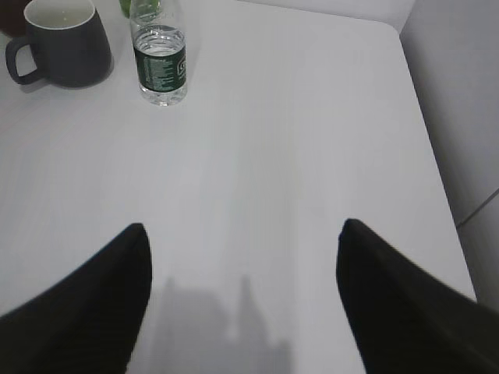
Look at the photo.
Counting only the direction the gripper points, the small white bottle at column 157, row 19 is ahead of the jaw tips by thirty-three centimetres.
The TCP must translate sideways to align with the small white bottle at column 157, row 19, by nine centimetres to the left.
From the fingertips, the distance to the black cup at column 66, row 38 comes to thirty-nine centimetres.
